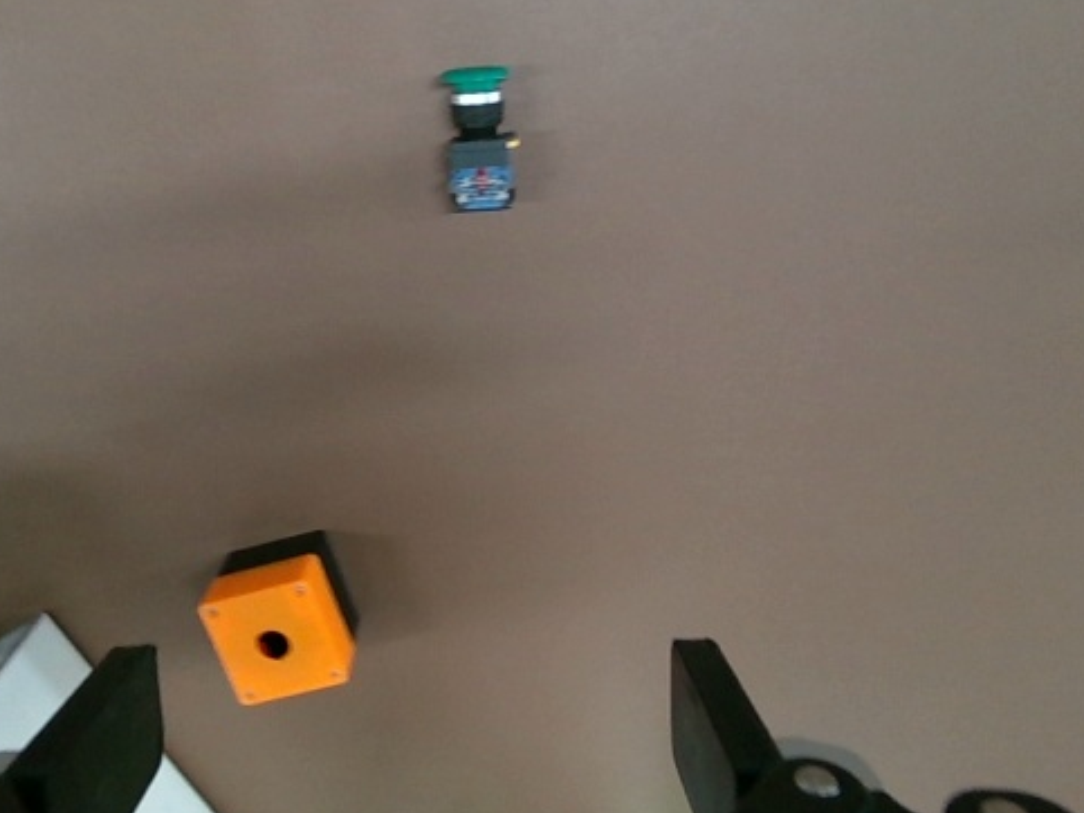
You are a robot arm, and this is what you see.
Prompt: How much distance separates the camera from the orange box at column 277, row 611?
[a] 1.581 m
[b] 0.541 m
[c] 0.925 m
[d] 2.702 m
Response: [b] 0.541 m

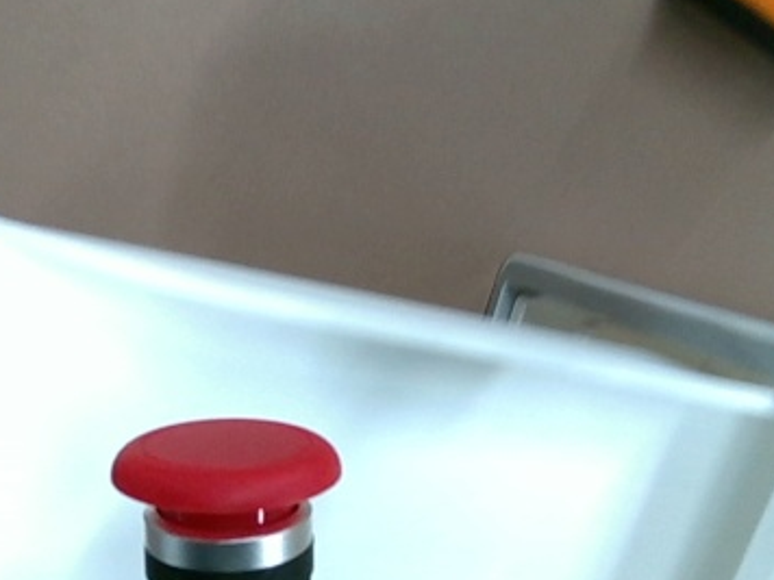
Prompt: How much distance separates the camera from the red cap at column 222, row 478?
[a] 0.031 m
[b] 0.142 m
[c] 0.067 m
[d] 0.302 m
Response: [b] 0.142 m

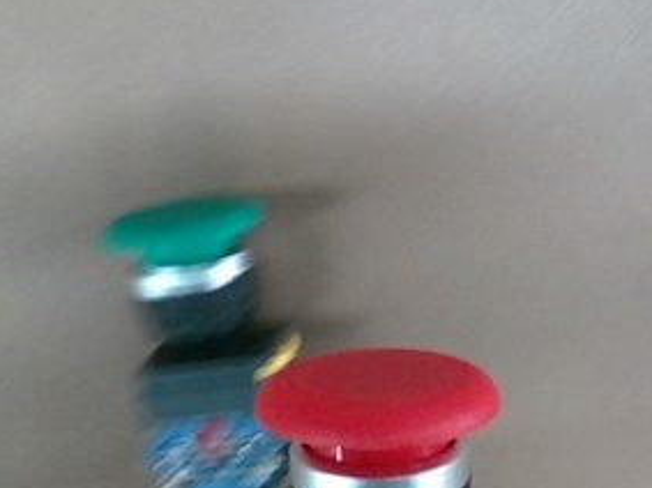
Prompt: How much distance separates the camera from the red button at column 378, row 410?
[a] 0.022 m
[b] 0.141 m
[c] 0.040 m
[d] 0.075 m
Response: [b] 0.141 m

